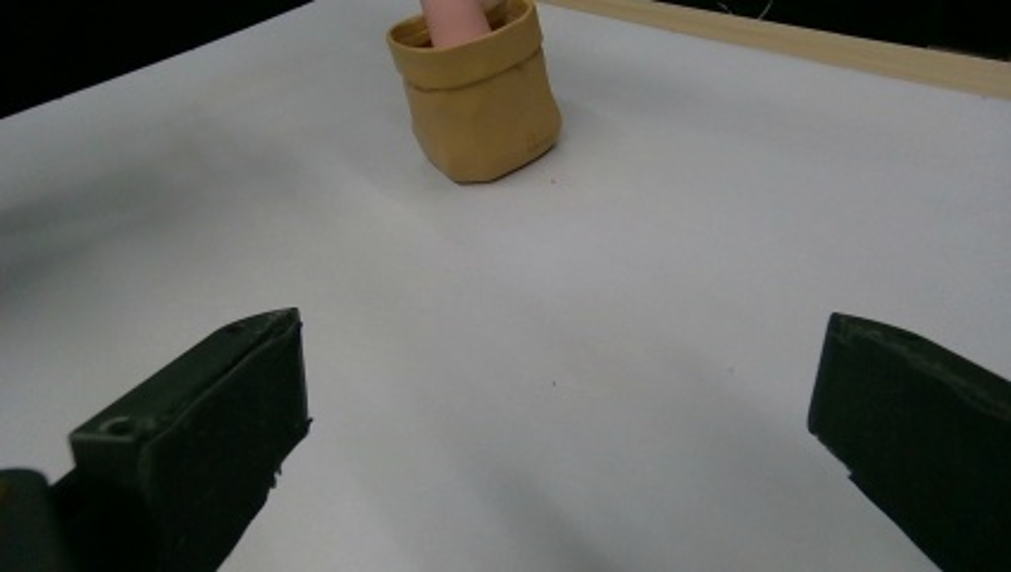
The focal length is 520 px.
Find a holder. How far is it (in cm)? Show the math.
Position in the image: (482, 101)
Opposite edges: (411, 108), (546, 78)
Size in pixels = sqrt((546 - 411)^2 + (108 - 78)^2) = 138 px
True size ≈ 7.3 cm
Distance from the camera = focal length * true size / size in pixels = 520 * 7.3 / 138 = 27.5 cm
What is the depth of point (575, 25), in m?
0.424
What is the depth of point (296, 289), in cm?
25.4
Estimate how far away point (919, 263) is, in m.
0.206
